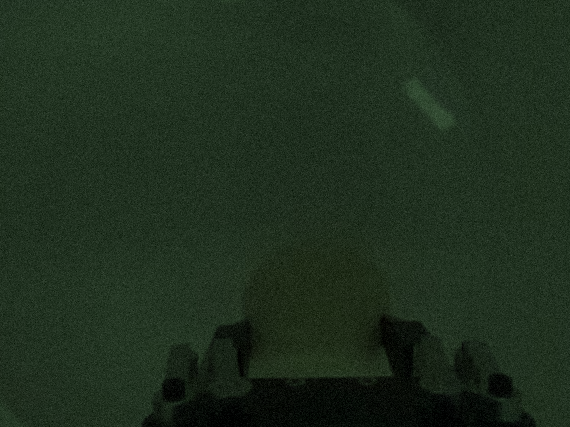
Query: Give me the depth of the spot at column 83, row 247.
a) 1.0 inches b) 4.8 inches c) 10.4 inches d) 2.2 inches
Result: c
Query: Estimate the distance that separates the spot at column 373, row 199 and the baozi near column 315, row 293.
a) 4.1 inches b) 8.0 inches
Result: a
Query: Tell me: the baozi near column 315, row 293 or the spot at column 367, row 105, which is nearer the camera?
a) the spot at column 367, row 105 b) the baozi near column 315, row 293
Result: b
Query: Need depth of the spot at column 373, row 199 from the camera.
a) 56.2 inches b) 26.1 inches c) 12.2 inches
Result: c
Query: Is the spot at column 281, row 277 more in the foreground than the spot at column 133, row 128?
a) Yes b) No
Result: a
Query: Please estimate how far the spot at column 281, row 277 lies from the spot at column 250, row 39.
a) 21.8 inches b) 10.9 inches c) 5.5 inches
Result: c
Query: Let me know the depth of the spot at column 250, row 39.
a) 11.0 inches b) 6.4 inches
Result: a
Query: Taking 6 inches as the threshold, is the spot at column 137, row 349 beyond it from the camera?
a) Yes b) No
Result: a
